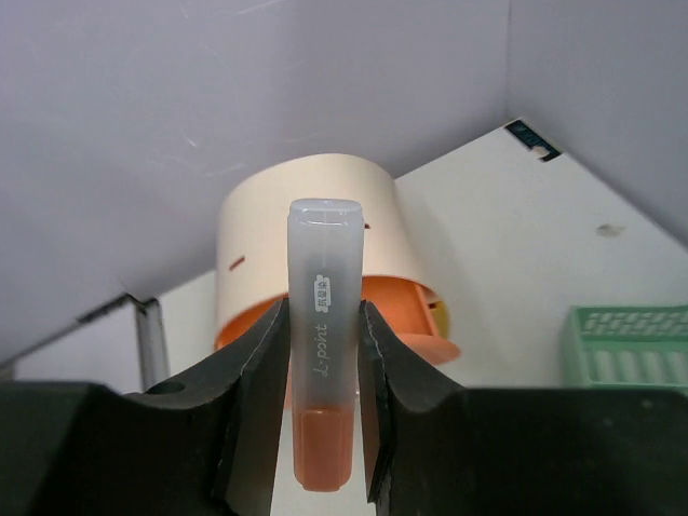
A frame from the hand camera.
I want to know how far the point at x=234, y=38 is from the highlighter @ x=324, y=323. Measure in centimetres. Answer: 48.7 cm
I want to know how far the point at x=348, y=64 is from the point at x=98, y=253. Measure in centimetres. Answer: 47.2 cm
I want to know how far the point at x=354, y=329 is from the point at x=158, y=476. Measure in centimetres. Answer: 9.7 cm
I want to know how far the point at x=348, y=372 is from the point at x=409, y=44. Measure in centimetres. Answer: 57.6 cm
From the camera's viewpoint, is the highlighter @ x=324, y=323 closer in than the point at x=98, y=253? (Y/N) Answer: Y
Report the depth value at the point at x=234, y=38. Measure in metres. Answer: 0.510 m
